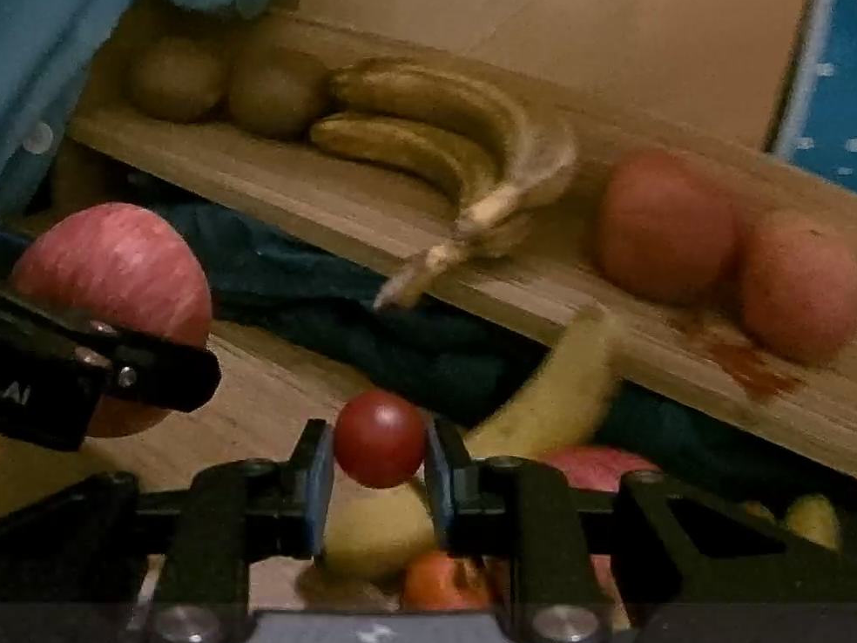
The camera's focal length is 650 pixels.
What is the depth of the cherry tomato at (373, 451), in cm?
14.7
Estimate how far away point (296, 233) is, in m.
0.294
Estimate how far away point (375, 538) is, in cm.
19.4
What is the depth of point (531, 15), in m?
0.327
